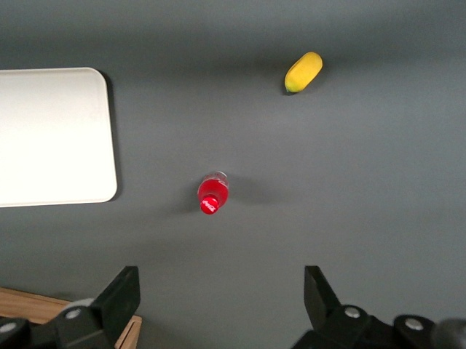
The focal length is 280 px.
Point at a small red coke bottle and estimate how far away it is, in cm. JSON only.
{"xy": [212, 192], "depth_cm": 45.2}
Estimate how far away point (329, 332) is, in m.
0.083
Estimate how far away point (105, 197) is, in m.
0.581
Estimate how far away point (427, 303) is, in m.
0.658
